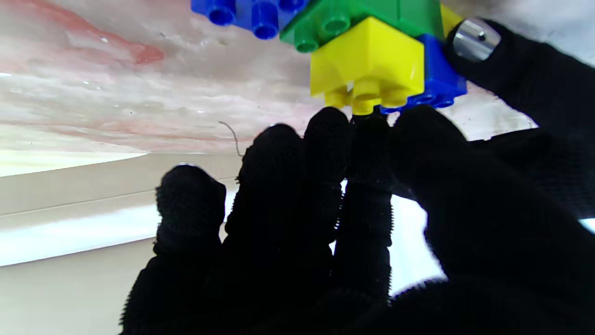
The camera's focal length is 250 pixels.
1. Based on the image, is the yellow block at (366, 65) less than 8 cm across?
yep
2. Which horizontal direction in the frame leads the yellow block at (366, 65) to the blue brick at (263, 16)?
left
